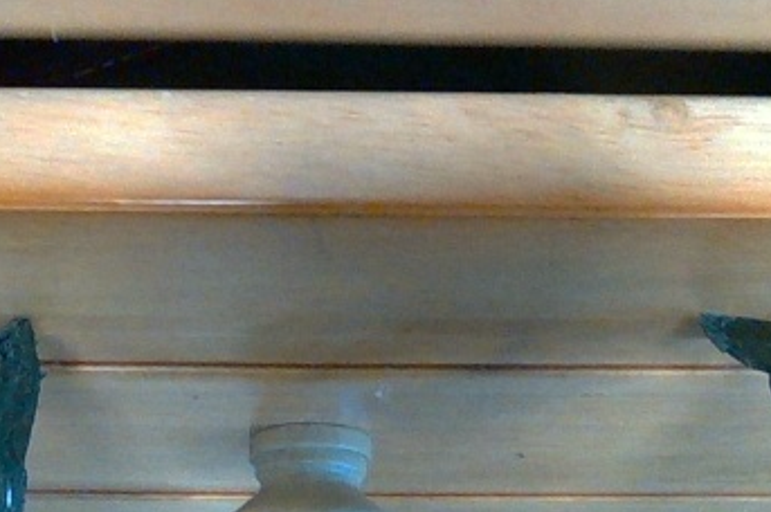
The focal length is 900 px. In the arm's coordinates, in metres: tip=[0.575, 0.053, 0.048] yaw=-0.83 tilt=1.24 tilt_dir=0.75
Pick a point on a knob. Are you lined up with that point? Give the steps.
Knob: at (309, 510)
Going straight down, the gripper lands at: (384, 339)
Gap right in the picture ≈ -0.008 m
Gap up in the picture ≈ -0.013 m
Picture right, in the arm's axes = (cos(yaw), sin(yaw)) = (cos(-0.83), sin(-0.83)) = (0.675, -0.738)
Picture up, in the arm's axes = (-sin(yaw), cos(yaw)) = (0.738, 0.675)
Move = gap right × picture right + gap up × picture up = -0.008 × (0.675, -0.738) + (-0.013) × (0.738, 0.675) = (-0.015, -0.003) m
Goal = tip + move = (0.575, 0.053) + (-0.015, -0.003) = (0.560, 0.050) m
Length of the move = √((-0.015)² + (-0.003)²) = 0.015 m
Lined up (within 0.02 m)? 0.015 < 0.02, so yes
